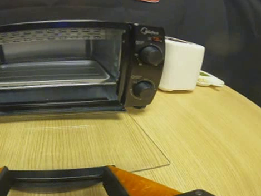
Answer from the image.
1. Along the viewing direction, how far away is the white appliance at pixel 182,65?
The white appliance at pixel 182,65 sits about 17.3 inches away.
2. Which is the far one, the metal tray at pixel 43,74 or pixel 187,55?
Pixel 187,55.
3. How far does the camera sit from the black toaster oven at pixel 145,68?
I'd estimate 11.4 inches.
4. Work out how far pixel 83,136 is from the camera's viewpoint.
The depth is 10.5 inches.
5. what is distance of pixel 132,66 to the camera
Depth: 11.1 inches.
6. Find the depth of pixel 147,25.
10.1 inches from the camera.
